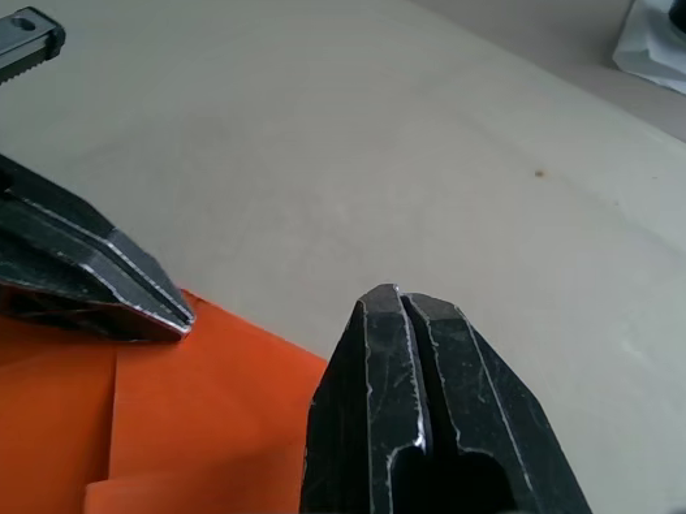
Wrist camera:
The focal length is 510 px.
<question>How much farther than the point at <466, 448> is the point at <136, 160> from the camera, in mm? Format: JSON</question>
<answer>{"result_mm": 119}</answer>
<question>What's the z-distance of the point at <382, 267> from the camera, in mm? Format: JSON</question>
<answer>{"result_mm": 149}</answer>
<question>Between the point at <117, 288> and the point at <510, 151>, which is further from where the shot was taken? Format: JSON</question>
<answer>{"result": "point at <510, 151>"}</answer>
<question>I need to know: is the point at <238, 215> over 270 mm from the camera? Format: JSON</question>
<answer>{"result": false}</answer>
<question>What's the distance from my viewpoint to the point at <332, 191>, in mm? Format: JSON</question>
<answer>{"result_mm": 168}</answer>
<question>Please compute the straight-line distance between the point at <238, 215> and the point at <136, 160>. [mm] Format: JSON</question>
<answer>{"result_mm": 46}</answer>
